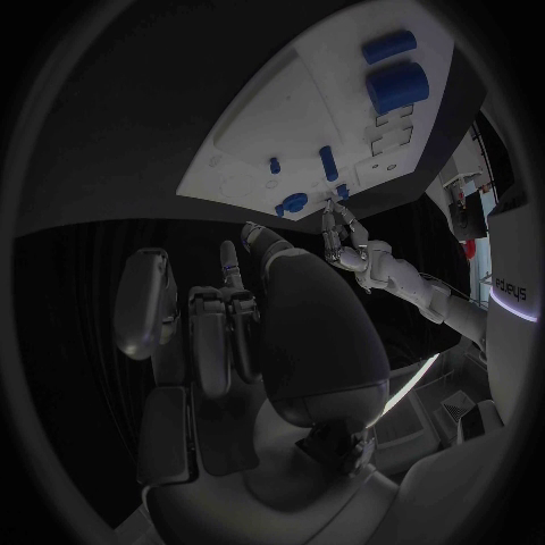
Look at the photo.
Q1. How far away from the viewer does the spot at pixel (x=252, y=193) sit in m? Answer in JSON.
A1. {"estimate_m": 0.270}

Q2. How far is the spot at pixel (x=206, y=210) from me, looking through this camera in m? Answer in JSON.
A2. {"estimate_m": 0.287}

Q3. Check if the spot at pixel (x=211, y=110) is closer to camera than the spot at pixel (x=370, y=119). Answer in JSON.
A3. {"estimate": true}

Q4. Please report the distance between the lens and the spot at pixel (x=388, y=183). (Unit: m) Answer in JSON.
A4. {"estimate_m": 0.335}

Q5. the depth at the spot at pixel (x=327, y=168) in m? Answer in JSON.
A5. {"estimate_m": 0.171}

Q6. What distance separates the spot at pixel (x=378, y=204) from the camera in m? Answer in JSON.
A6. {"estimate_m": 0.534}

